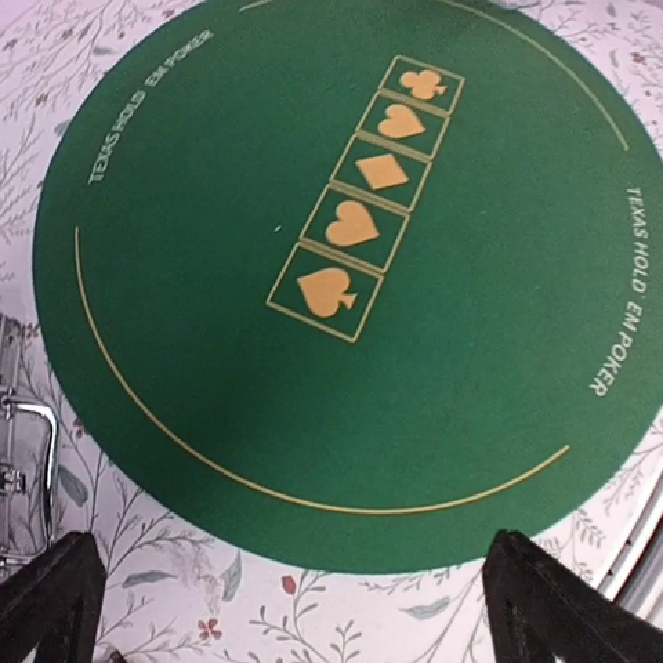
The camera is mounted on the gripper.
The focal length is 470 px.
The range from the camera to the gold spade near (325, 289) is 10.6 in.
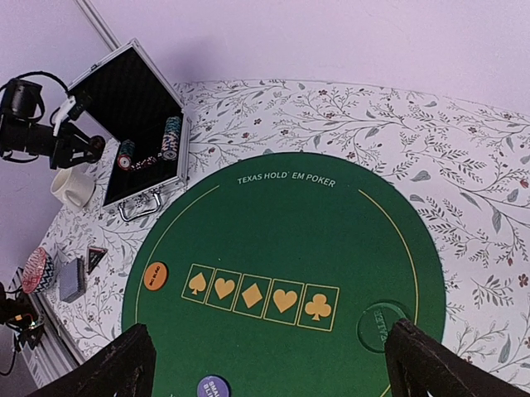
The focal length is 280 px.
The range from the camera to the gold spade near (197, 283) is 15.6 in.
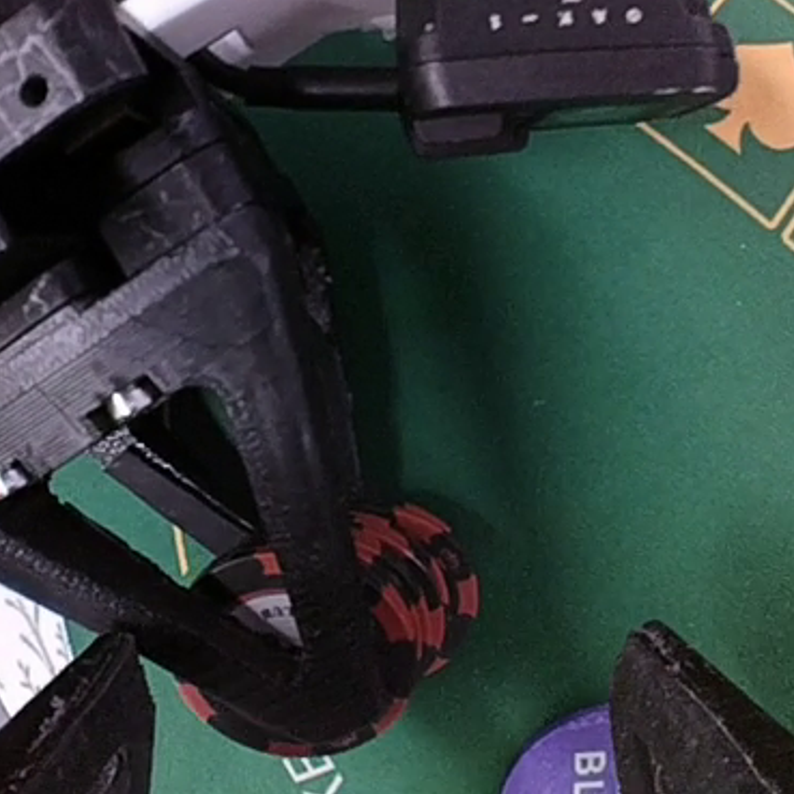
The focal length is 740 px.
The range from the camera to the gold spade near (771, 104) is 5.9 in.
